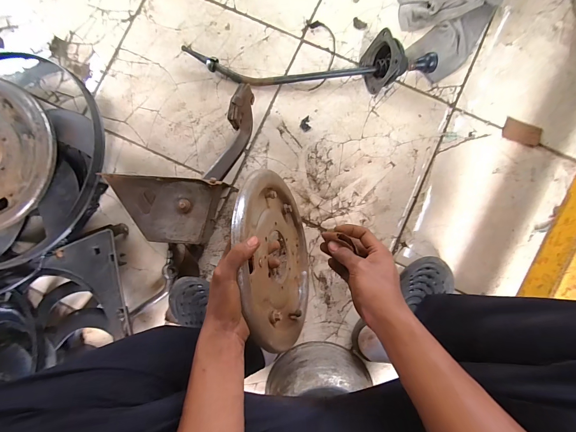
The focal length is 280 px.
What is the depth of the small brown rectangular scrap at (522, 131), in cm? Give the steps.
Edges: (502, 127), (540, 140)
Physical span ≈ 9.6 cm
Span in the image = √((540 - 502)² + (140 - 127)²) = 40 px
Distance = focal length · physical span / span in the image = 280 · 9.6 / 40 = 67.2 cm
